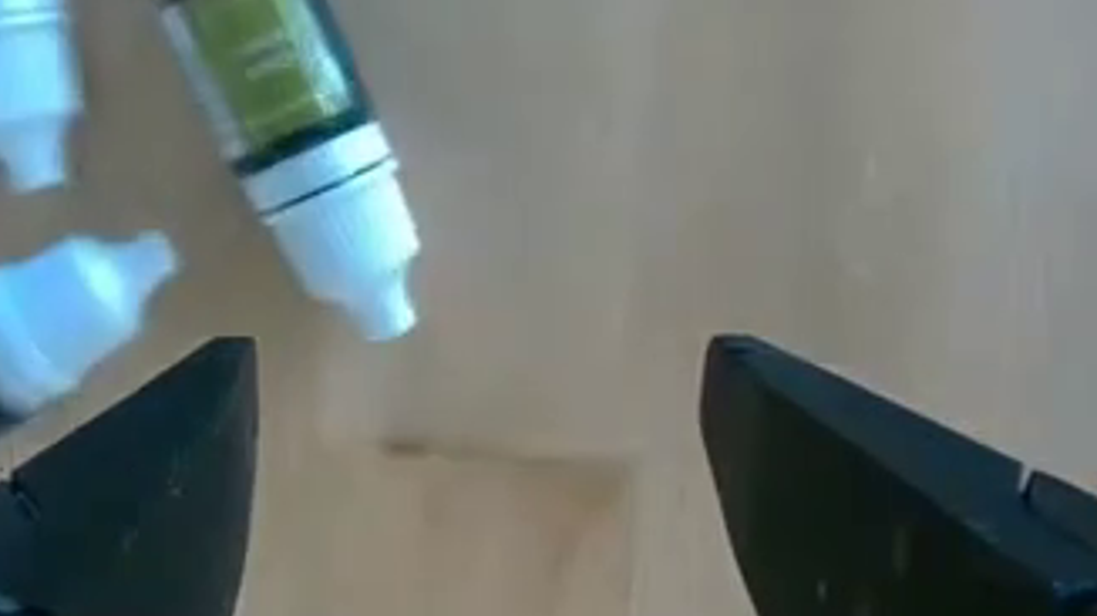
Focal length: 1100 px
Query: How far is the white dropper cap located at (344,233) from where the picture was taken?
[A] 50.9 cm
[B] 13.0 cm
[C] 20.5 cm
[D] 32.3 cm
Result: B
Query: I'm curious how wide the white dropper cap located at (344,233) is.
[A] 1.5 cm
[B] 5.9 cm
[C] 3.0 cm
[D] 11.6 cm
Result: A
